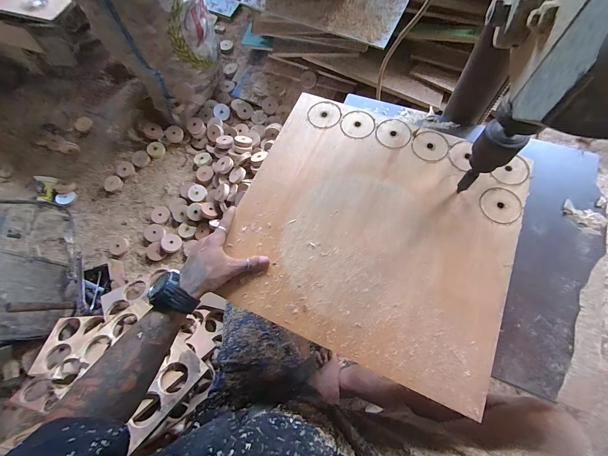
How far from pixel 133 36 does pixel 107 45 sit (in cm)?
19.7

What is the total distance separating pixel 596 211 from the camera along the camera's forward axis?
473 millimetres

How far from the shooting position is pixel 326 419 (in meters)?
0.442

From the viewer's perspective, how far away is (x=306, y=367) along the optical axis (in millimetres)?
619

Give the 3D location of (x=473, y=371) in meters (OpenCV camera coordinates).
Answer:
(0.232, 0.197, 0.378)

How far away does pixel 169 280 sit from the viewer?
38.2 cm

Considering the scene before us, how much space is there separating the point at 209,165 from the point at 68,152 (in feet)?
1.875

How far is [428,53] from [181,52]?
914 millimetres

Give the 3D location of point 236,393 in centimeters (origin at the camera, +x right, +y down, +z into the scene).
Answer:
(-11.8, 28.8, 48.1)

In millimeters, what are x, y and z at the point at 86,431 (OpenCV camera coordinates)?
(-226, 212, 287)

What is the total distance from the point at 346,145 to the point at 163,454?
511 millimetres

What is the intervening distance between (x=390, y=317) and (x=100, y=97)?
1.516 metres

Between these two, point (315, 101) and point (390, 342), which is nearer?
point (390, 342)

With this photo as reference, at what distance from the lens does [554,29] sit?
21.5 centimetres

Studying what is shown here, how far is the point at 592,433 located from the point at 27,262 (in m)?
1.541

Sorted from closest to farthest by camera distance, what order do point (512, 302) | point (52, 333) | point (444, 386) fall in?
point (444, 386), point (512, 302), point (52, 333)

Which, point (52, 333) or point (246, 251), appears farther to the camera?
point (52, 333)

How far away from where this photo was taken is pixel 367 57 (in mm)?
1105

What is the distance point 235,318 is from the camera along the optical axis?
573 mm

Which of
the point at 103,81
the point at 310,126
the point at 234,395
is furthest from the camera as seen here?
the point at 103,81

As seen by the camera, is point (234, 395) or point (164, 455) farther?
point (234, 395)

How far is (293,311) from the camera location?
42.2 centimetres

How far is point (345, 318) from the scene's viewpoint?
1.360 feet
